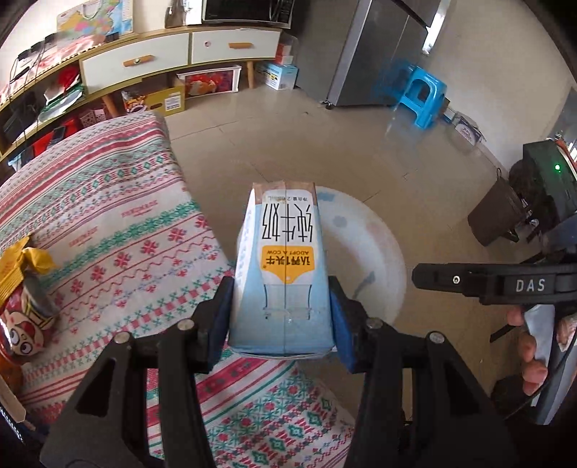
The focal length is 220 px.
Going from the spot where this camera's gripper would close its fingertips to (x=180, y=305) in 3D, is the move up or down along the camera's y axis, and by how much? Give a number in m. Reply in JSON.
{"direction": "down", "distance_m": 0.026}

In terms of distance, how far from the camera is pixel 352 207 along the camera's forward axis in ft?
0.896

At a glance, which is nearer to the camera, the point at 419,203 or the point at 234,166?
the point at 234,166

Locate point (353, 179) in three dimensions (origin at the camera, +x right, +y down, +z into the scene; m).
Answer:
(0.279, -0.178, 0.784)

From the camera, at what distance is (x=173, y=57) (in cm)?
66.7

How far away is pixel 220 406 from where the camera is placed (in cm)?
11.3

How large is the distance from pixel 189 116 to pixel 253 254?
3.169 feet

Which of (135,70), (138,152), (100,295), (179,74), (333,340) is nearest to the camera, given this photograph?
(333,340)

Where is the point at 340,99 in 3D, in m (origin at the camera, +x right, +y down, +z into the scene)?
(0.338, -0.693, 1.037)

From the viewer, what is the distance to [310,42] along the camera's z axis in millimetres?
913

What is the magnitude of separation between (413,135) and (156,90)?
156.2 cm

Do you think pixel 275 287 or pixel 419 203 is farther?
pixel 419 203

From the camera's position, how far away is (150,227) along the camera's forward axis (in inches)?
7.20

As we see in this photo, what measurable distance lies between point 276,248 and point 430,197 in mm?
1031

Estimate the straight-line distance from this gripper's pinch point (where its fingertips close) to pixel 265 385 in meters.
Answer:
0.081

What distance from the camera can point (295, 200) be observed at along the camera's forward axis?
0.133 meters

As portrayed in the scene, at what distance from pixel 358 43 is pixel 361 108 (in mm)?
547

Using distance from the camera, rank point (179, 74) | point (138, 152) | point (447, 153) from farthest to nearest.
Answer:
point (447, 153) → point (179, 74) → point (138, 152)

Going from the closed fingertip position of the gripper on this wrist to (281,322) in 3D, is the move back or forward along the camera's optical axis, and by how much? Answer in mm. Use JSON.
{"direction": "back", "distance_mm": 39}

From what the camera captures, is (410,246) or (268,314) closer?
(268,314)

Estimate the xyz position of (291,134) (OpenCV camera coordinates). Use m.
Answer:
(0.051, -0.389, 0.874)

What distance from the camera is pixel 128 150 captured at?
0.783 feet

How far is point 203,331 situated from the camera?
7.0 centimetres

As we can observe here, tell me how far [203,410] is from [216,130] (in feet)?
2.909

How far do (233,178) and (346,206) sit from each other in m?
0.477

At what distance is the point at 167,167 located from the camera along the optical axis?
0.760 feet

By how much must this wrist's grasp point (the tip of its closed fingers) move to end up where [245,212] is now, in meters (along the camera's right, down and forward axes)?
(-0.093, -0.073, 0.476)
